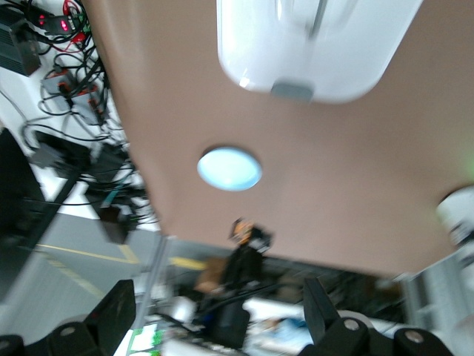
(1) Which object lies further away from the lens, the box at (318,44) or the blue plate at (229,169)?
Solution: The blue plate is the farther one.
